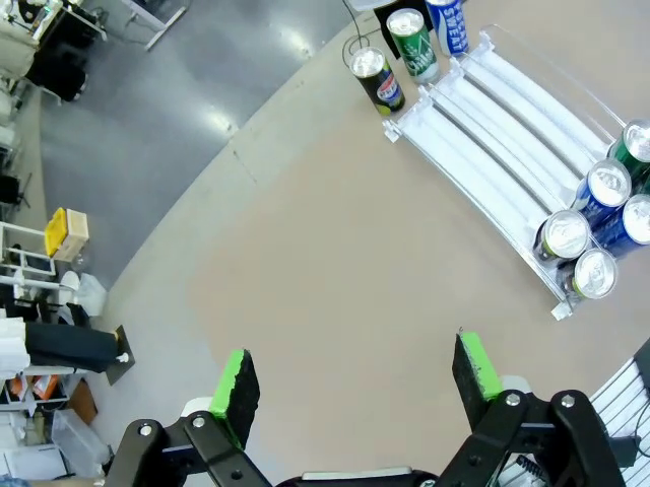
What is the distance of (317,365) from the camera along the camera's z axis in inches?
22.30

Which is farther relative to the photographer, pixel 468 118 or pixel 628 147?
pixel 468 118

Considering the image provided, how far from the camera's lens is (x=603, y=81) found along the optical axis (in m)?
0.418

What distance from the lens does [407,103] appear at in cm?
55.4

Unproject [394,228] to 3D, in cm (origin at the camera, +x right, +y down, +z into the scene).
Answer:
(9.4, -4.8, 54.2)

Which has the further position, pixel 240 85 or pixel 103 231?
pixel 103 231

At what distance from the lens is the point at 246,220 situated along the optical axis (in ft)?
2.157

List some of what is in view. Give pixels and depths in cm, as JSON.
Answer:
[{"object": "can rack", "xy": [497, 133], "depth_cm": 48.8}]

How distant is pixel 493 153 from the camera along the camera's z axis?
487mm

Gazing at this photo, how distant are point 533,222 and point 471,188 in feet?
0.336

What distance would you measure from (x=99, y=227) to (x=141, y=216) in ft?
1.662

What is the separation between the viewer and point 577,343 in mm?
413

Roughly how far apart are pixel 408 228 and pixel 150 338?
1.195 m

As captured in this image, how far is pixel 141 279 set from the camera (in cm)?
140.1

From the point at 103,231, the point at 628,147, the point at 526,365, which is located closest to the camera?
the point at 628,147

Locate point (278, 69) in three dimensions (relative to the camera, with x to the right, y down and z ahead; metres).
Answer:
(-0.297, -1.069, 1.847)

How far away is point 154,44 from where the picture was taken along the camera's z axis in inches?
96.99

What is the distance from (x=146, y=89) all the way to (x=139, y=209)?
1010 millimetres
